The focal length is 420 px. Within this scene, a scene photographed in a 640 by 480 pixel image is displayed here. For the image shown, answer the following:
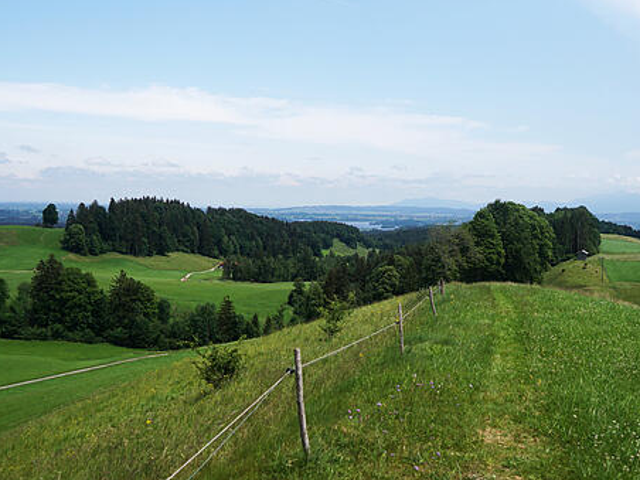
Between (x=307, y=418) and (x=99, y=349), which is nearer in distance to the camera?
(x=307, y=418)

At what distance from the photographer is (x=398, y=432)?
25.3 feet

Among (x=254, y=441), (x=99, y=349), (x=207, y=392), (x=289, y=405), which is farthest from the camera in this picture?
(x=99, y=349)

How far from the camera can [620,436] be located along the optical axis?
7217mm

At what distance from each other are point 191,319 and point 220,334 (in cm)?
822

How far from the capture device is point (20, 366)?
4701cm

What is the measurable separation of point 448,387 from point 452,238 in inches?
1711

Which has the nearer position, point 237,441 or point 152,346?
point 237,441

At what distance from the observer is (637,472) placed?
6061mm

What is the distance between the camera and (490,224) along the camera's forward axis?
57.4 metres

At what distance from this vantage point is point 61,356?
200 ft

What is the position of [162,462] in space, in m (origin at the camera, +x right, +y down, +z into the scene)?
(-2.55, 3.64, 7.13)

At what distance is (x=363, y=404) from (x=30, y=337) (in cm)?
7951

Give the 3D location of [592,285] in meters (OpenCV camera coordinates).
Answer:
(45.91, 7.70, 68.04)

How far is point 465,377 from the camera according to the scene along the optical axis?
10.3 m

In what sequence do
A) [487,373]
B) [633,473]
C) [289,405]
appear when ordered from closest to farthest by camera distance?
[633,473] < [289,405] < [487,373]

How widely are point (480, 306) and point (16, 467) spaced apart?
18.0 meters

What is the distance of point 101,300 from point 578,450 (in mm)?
84494

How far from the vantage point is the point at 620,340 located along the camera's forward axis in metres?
14.0

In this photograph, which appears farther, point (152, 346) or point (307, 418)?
point (152, 346)

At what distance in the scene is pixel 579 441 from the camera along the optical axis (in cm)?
735

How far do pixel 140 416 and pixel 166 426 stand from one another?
17.9ft

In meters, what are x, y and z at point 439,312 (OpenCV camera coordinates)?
(5.51, 3.32, 18.98)
